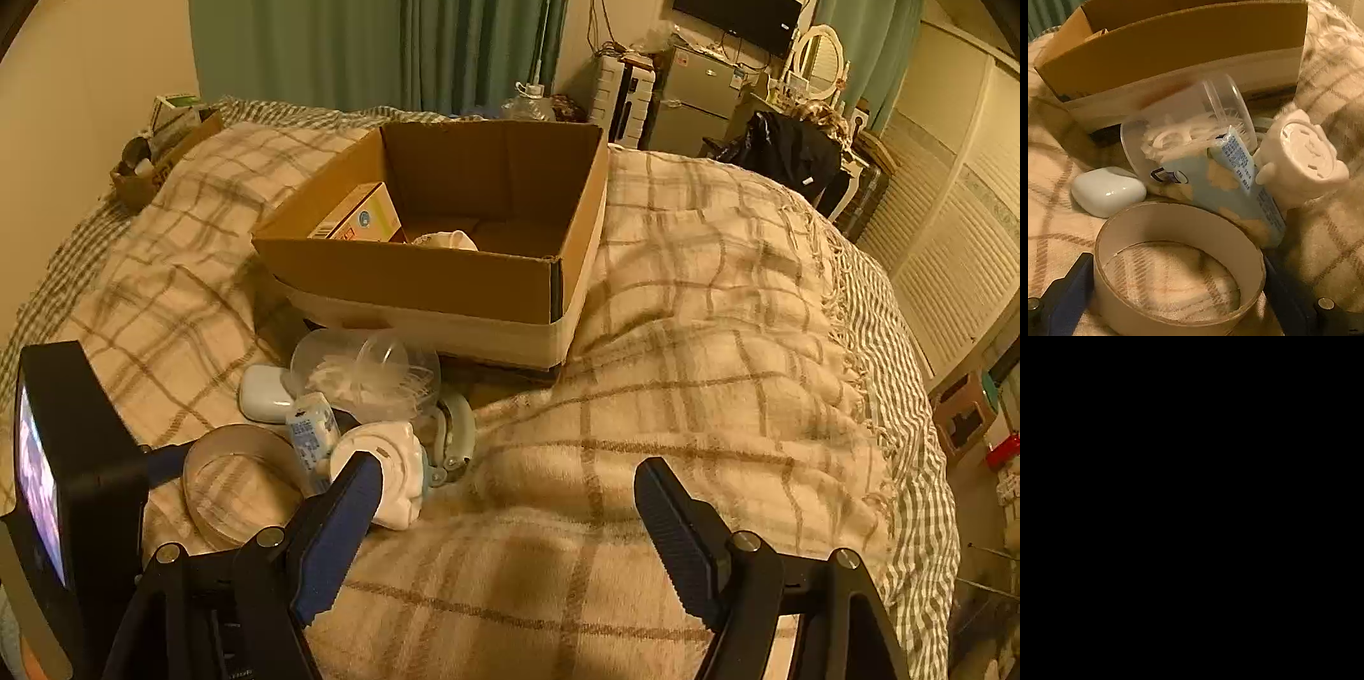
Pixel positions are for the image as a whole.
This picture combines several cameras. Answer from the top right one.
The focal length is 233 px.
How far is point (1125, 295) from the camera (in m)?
0.10
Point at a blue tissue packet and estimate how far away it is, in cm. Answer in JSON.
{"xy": [1224, 185], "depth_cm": 11.2}
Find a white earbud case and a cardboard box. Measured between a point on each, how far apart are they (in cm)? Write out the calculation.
White earbud case: pixel (1107, 190), depth ≈ 15.3 cm
Cardboard box: pixel (1179, 37), depth ≈ 13.5 cm
Offset in the image plane ≈ 11.7 cm
Depth offset = 15.3 - 13.5 = 1.8 cm
Straight-line distance = sqrt(offset in the image plane^2 + depth offset^2) = sqrt(11.7^2 + 1.8^2) = 11.8 cm
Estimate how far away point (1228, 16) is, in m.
0.12
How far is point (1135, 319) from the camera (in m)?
0.07
